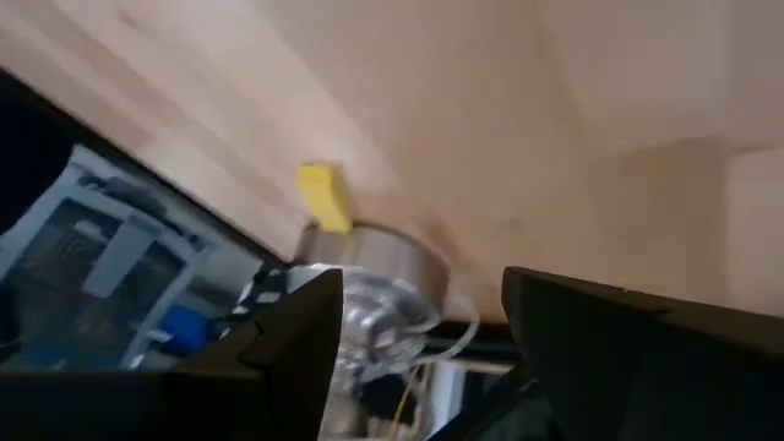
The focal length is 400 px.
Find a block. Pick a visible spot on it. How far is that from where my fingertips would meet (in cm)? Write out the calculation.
Where the fingertips would meet: pixel (429, 286), depth: about 10.9 cm
Block: pixel (321, 195), depth: about 23.9 cm
Forward = object depth - fingertip depth = 23.9 - 10.9 = 13.0 cm
Right of the fingertips: about -5.2 cm
Down from the fingertips: about -3.2 cm
Straight-line distance = sqrt(forward^2 + right^2 + down^2) = sqrt(13.0^2 + (-5.2)^2 + (-3.2)^2) = 14.4 cm
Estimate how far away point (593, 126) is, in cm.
16.2
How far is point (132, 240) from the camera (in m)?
1.386
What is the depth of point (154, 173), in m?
0.302
